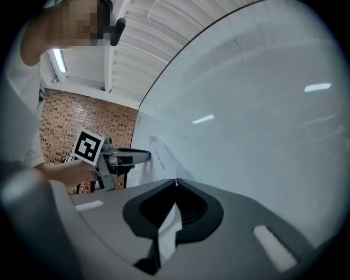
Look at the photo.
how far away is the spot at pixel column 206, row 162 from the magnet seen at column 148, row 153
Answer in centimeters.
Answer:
18 centimetres
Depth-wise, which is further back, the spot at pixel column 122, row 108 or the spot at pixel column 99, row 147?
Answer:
the spot at pixel column 122, row 108
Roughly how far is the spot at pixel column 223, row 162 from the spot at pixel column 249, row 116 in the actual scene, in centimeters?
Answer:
6 centimetres
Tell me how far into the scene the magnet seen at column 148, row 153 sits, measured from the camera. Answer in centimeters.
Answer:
24 centimetres
